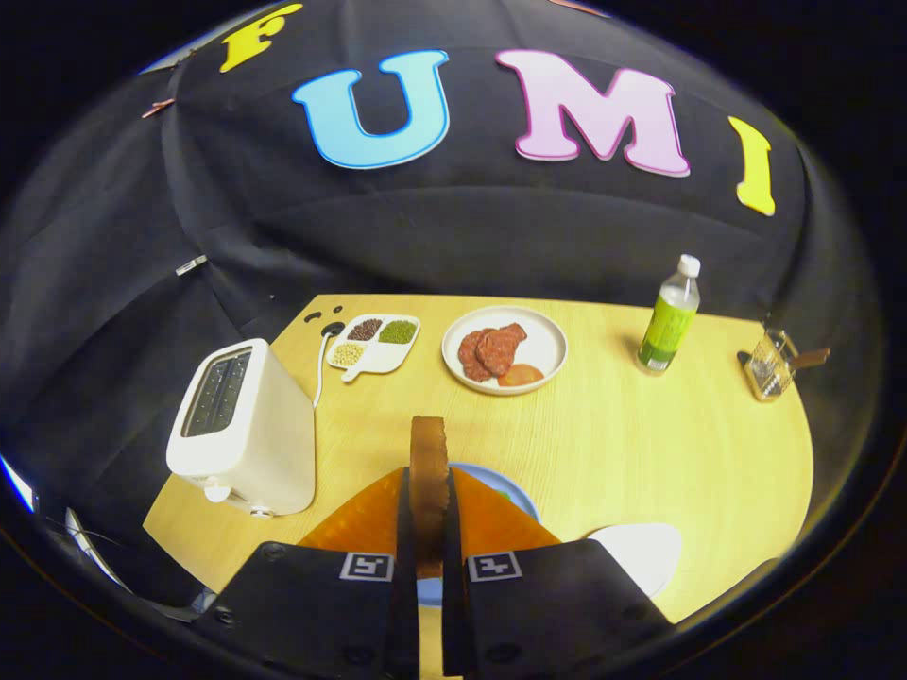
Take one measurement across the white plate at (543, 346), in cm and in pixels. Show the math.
Actual size ~ 20.5 cm
Opposite edges: (441, 350), (567, 350)
Size in the image = 567 - 441 = 126 px
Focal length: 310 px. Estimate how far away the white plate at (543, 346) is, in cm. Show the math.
Depth = focal length * actual size / size in the image = 310 * 20.5 / 126 = 50.4 cm
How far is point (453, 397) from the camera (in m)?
0.450
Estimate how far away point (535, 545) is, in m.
0.075
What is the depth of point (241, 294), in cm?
86.4
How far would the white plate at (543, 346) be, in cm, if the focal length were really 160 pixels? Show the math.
Depth = focal length * actual size / size in the image = 160 * 20.5 / 126 = 26.0 cm
